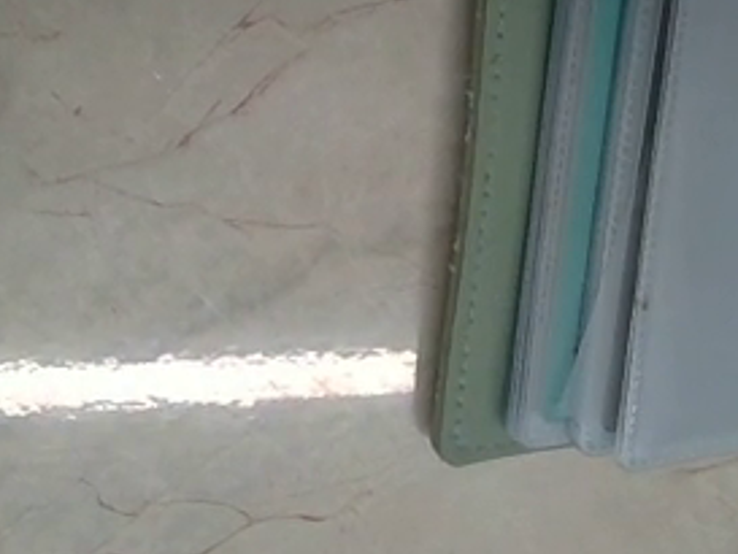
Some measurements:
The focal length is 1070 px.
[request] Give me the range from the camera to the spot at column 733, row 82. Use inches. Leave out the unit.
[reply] 5.9
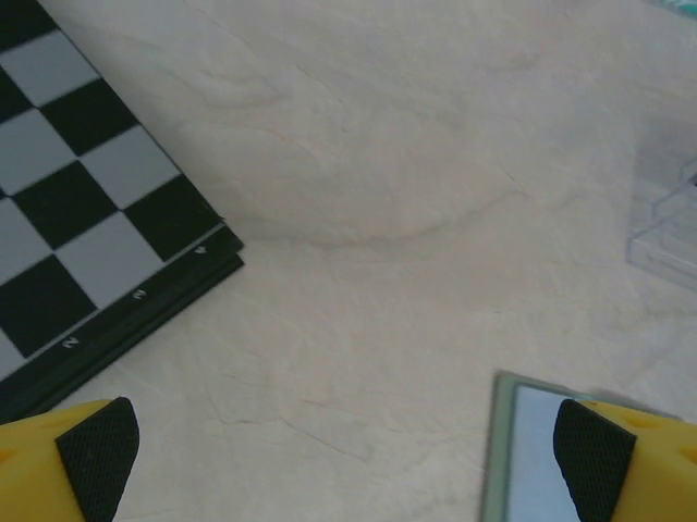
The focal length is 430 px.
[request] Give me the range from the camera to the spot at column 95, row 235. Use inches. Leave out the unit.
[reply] 9.1
